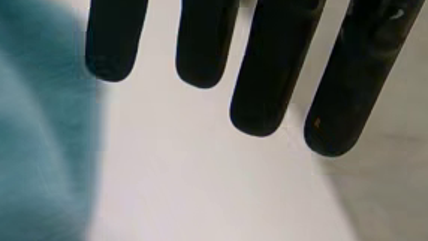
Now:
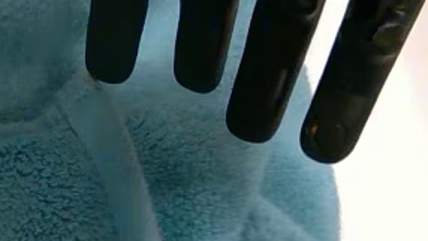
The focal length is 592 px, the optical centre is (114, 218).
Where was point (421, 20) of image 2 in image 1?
out of view
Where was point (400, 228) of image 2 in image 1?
out of view
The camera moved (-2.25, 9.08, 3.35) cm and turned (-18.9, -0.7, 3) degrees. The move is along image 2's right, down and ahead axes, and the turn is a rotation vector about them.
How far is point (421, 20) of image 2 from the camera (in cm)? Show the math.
Same point in image 1: out of view, so can't triangulate
Depth ~ 54.6 cm
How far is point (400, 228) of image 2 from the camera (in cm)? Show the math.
Same point in image 1: out of view, so can't triangulate
Depth ~ 38.5 cm
